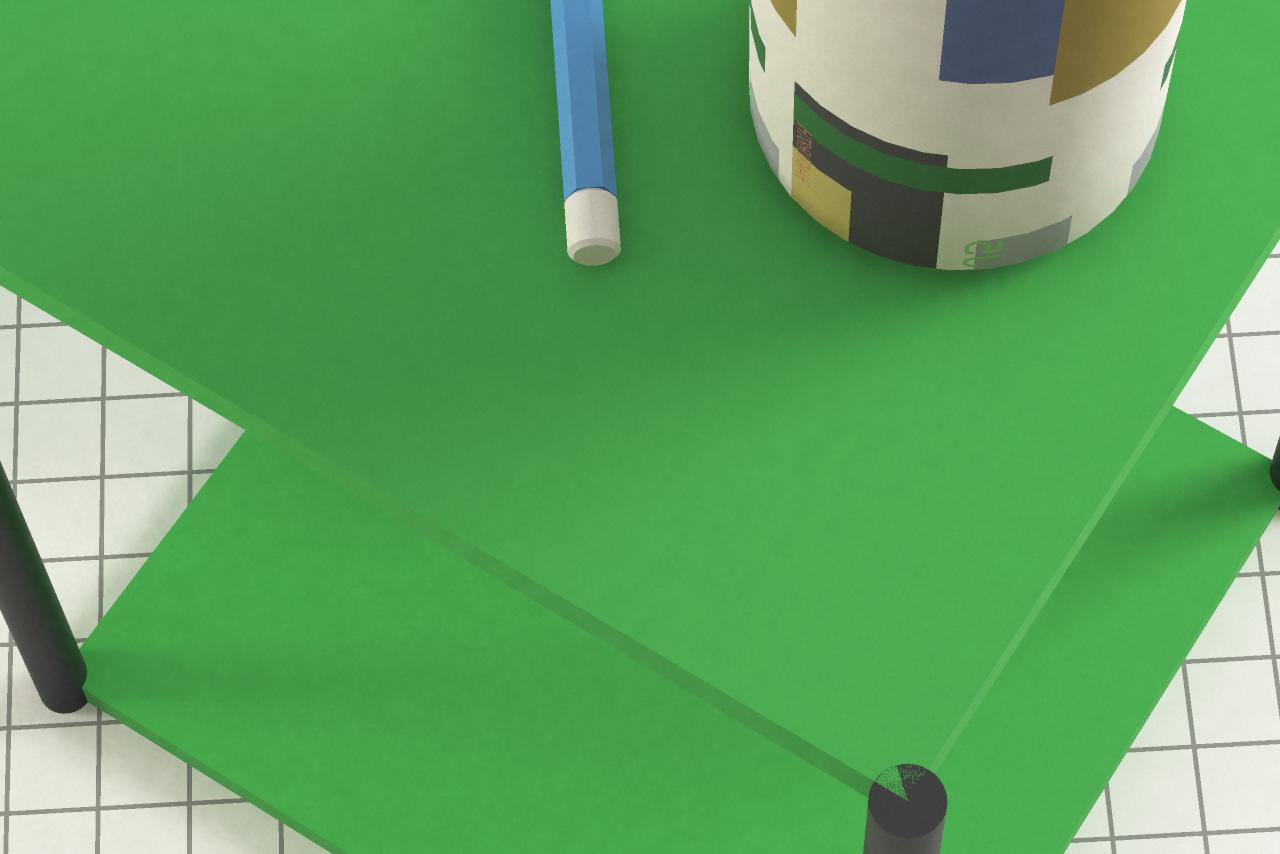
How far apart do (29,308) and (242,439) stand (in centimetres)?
7.8

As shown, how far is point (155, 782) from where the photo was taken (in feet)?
3.12

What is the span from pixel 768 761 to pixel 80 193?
0.30 metres

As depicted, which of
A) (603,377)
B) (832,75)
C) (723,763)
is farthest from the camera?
(723,763)

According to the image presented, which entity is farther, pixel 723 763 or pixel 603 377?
pixel 723 763

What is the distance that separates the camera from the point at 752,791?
0.94 metres

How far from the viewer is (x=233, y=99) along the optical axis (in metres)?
0.72

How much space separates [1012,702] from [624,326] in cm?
28.0

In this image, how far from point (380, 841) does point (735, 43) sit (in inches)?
11.31

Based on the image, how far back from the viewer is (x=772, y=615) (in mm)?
674

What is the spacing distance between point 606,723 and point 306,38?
271 millimetres

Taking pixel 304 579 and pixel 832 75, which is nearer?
pixel 832 75

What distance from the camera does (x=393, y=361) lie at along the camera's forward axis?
698 millimetres

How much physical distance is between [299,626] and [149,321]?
0.875ft

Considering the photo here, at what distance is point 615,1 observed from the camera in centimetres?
73.2

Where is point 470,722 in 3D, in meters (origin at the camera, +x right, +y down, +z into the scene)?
(-0.044, 0.076, 0.947)

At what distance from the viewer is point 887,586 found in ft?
2.22

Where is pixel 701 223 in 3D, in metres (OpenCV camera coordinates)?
(0.012, -0.039, 0.710)

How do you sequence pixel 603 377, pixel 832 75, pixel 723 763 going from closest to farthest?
pixel 832 75 < pixel 603 377 < pixel 723 763

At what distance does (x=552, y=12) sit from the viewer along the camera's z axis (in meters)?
0.72

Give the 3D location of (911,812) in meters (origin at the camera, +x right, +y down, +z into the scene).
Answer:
(0.048, 0.069, 0.657)

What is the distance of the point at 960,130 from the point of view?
650 mm

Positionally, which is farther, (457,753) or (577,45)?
(457,753)
